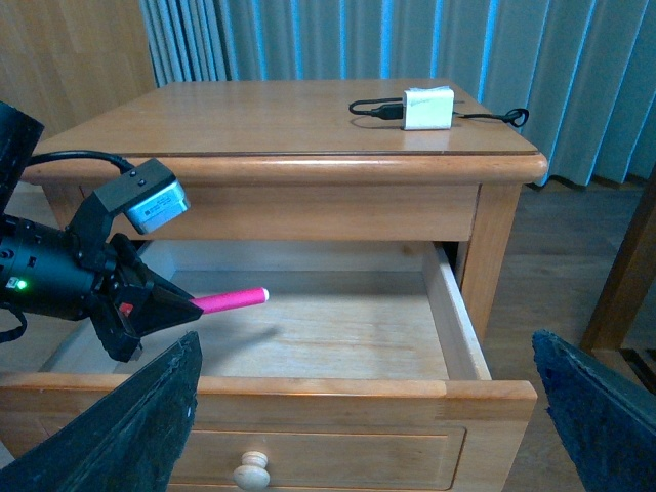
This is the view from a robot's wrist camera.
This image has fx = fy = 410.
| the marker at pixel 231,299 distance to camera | 364 millimeters |
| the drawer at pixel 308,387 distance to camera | 256 millimeters |
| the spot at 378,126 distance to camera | 435 millimeters |
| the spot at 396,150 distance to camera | 363 millimeters |
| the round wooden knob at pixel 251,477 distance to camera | 274 millimeters |
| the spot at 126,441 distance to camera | 72 millimeters |
